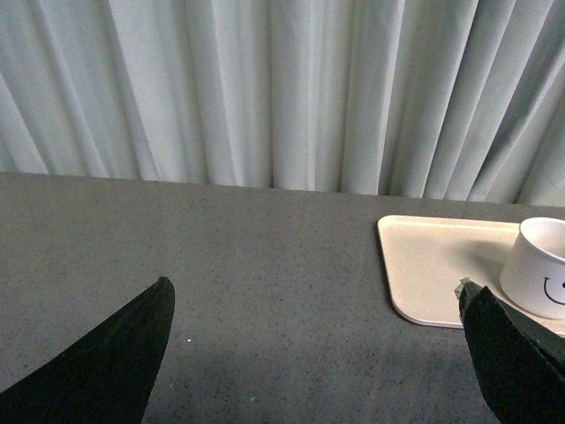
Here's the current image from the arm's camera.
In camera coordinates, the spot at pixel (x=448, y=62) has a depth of 52.2 cm.
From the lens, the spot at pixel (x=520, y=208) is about 65.8 cm away.
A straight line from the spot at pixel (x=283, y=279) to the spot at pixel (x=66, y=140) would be 55.8 cm long.
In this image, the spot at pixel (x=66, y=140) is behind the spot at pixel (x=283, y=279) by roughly 24.2 cm.
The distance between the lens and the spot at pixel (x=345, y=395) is 32.9 cm.
